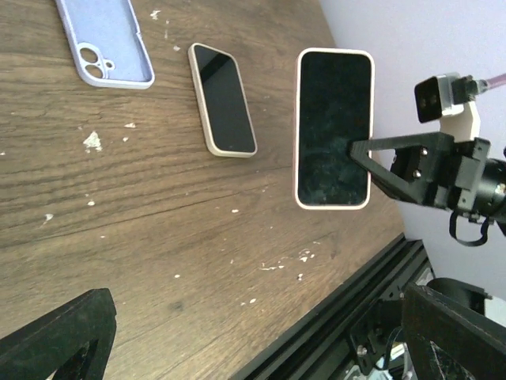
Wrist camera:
Does reaching the phone at pixel (229, 134) mean moving the hand left or right?
Answer:
Left.
Would a 30in advance of the TCP along its approach vector fall short of the phone at pixel (229, 134)?
Answer:
No.
